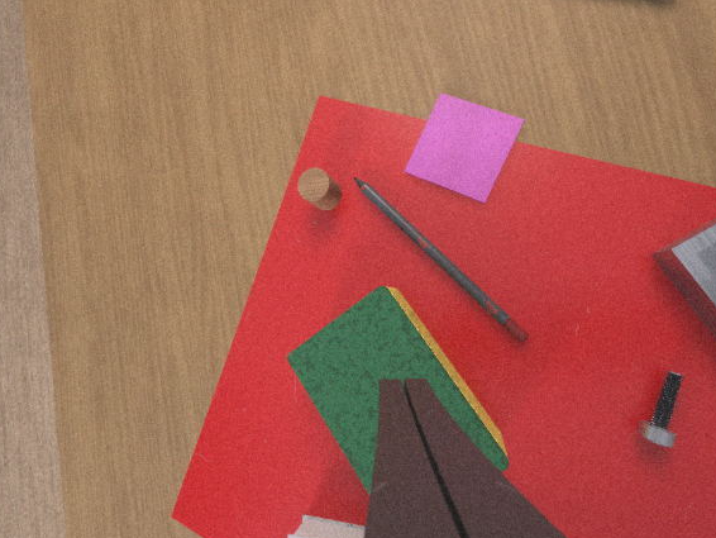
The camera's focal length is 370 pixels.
[request] Is the sponge at [376, 353] farther from the camera than the tile at [463, 147], or is it the other way around?
[reply] tile
[request] Estimate the distance between the camera and the bolt at [663, 414]. Use inches. Roughly is fine. Just the number.
[reply] 7
[request] From this vantage point, how far off is the cylinder at [319, 189] in inches? Roughly is fine. Just the number.
[reply] 9
[request] The surface at [289, 53] closer than the pen at [444, 262]? Answer yes or no.
[reply] No.
[request] Find the real distance, not the image one, between the surface at [648, 413] and the tile at [463, 147]. Use inches. Roughly is fine. Just the number.
[reply] 7
